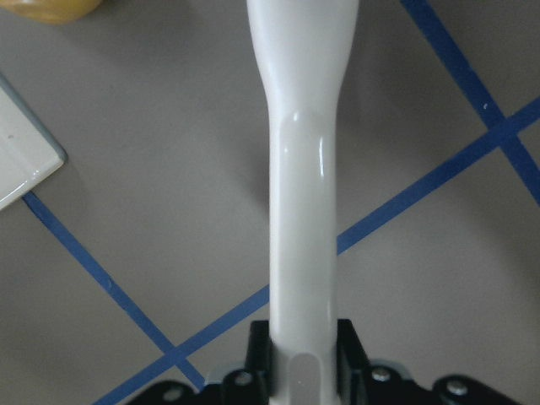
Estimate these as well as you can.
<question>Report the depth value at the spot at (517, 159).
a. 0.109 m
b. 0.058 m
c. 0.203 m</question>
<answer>c</answer>
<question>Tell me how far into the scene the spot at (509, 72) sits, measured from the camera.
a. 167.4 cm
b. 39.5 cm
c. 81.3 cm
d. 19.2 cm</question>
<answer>d</answer>
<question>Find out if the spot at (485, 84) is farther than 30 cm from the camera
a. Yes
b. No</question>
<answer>b</answer>
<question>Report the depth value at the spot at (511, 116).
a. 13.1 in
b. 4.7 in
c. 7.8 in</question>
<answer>c</answer>
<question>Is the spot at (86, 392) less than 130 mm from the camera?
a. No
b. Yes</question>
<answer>a</answer>
